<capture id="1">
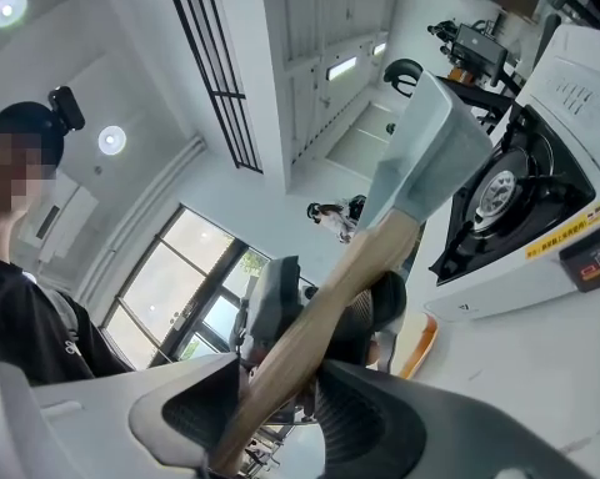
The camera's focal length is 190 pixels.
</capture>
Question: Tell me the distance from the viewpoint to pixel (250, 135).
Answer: 2.86m or so.

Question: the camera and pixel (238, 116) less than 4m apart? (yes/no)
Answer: yes

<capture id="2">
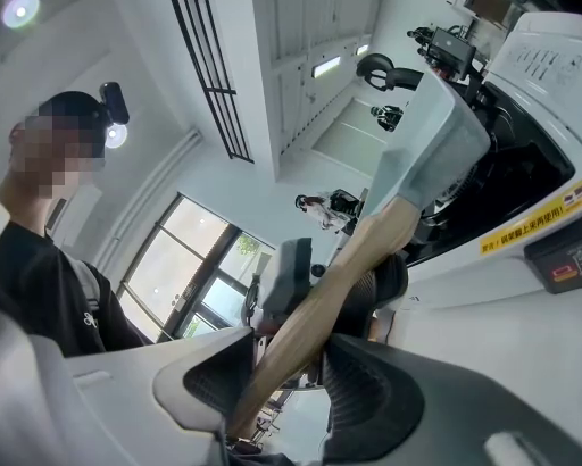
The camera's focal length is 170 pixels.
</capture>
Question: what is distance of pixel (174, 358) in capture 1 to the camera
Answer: Approximately 2.49m.

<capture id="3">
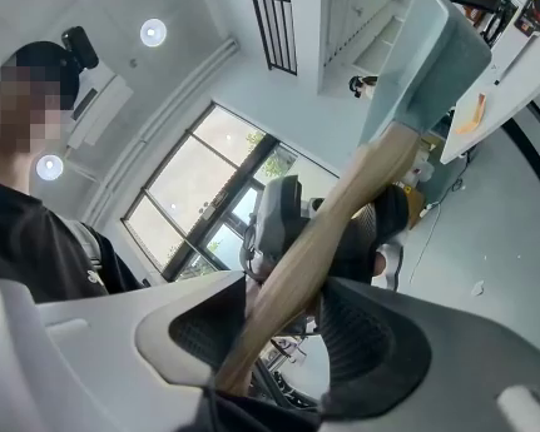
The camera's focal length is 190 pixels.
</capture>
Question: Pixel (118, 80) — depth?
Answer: I'd estimate 2.43m.

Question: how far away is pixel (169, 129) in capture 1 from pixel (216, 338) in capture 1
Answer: 4.29m

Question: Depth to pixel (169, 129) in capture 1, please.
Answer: About 3.16m from the camera.

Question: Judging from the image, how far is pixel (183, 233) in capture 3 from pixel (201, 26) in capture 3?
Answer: Roughly 4.33m.

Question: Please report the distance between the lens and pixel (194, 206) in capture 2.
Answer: Estimated at 3.57m.

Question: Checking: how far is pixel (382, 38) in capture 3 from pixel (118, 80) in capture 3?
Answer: ~6.10m

